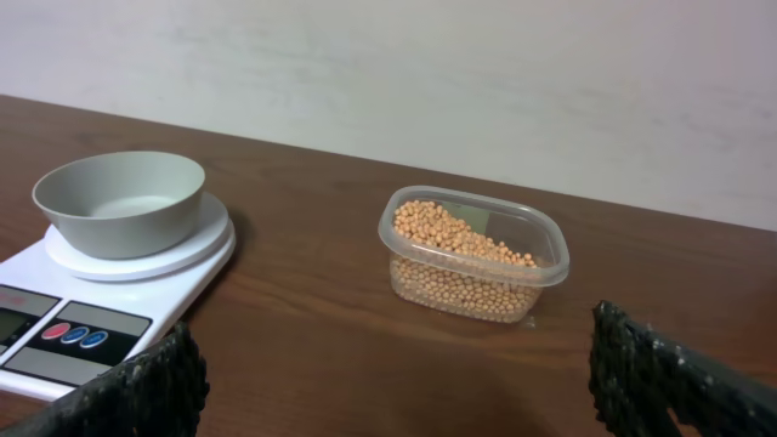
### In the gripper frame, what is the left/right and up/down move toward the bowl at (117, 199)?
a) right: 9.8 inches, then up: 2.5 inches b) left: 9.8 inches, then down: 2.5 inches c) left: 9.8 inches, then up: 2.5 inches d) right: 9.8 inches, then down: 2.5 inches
b)

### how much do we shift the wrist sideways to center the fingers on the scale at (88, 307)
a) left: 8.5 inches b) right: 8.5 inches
a)

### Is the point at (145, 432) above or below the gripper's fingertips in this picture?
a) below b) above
a)

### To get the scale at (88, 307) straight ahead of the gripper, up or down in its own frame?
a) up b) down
b)

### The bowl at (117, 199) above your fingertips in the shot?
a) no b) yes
b)

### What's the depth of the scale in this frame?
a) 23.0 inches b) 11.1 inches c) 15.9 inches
b)

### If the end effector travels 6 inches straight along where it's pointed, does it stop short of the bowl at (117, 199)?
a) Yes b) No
a)

